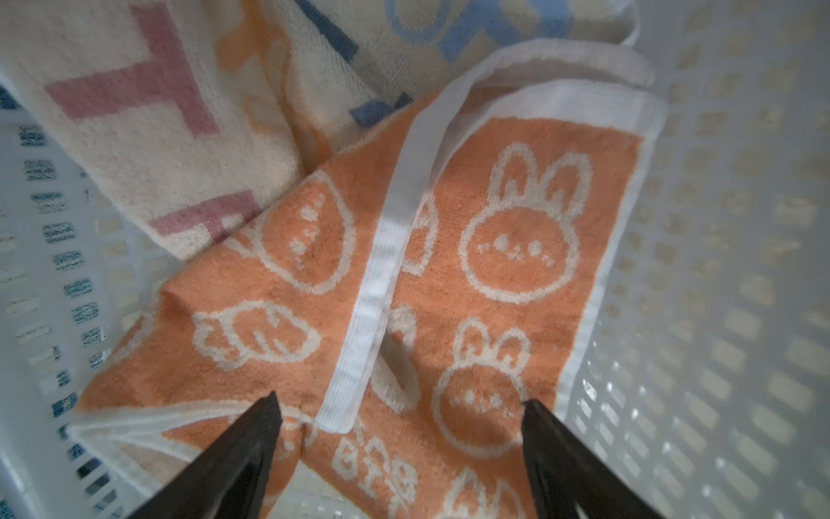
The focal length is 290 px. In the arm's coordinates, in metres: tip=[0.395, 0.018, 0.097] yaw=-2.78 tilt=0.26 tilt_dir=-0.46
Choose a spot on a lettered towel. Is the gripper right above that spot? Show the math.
Lettered towel: pixel (433, 254)
Going straight down, the gripper lands at: (418, 323)
Error right in the picture ≈ 0.007 m
Error up in the picture ≈ 0.035 m
Picture right, in the arm's axes = (cos(yaw), sin(yaw)) = (cos(-2.78), sin(-2.78)) = (-0.935, -0.354)
Picture up, in the arm's axes = (-sin(yaw), cos(yaw)) = (0.354, -0.935)
Move = error right × picture right + error up × picture up = 0.007 × (-0.935, -0.354) + 0.035 × (0.354, -0.935) = (0.006, -0.035) m
Target = tip + move = (0.395, 0.018) + (0.006, -0.035) = (0.401, -0.017) m
Length of the move = √(0.006² + (-0.035)²) = 0.036 m
Lined up (within 0.02 m)? 0.036 ≥ 0.02, so no
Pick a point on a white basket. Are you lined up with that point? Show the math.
White basket: pixel (698, 409)
Going straight down, the gripper lands at: (418, 323)
Error right in the picture ≈ 0.094 m
Error up in the picture ≈ 0.004 m
Picture right, in the arm's axes = (cos(yaw), sin(yaw)) = (cos(-2.78), sin(-2.78)) = (-0.935, -0.354)
Picture up, in the arm's axes = (-sin(yaw), cos(yaw)) = (0.354, -0.935)
Move = error right × picture right + error up × picture up = 0.094 × (-0.935, -0.354) + 0.004 × (0.354, -0.935) = (-0.086, -0.037) m
Target = tip + move = (0.395, 0.018) + (-0.086, -0.037) = (0.309, -0.019) m
Length of the move = √((-0.086)² + (-0.037)²) = 0.094 m
Lined up (within 0.02 m)? 0.094 ≥ 0.02, so no
